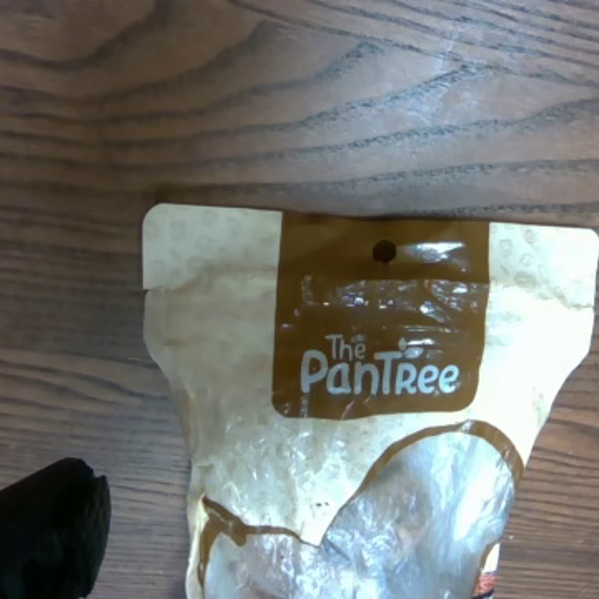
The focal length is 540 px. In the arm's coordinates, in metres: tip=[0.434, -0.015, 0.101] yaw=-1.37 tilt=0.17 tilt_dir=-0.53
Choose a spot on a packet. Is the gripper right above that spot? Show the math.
Packet: pixel (366, 343)
Going straight down, the gripper lands at: (324, 327)
Offset right in the image ≈ 0.013 m
Offset up in the image ≈ -0.006 m
Image right, in the arm's axes = (cos(yaw), sin(yaw)) = (cos(-1.37), sin(-1.37)) = (0.199, -0.980)
Image up, in the arm's axes = (-sin(yaw), cos(yaw)) = (0.980, 0.199)
Move = offset right × image right + offset up × image up = 0.013 × (0.199, -0.980) + (-0.006) × (0.980, 0.199) = (-0.003, -0.014) m
New position = tip + move = (0.434, -0.015) + (-0.003, -0.014) = (0.431, -0.029) m
Length of the move = √((-0.003)² + (-0.014)²) = 0.014 m
Lined up (within 0.02 m)? 0.014 < 0.02, so yes
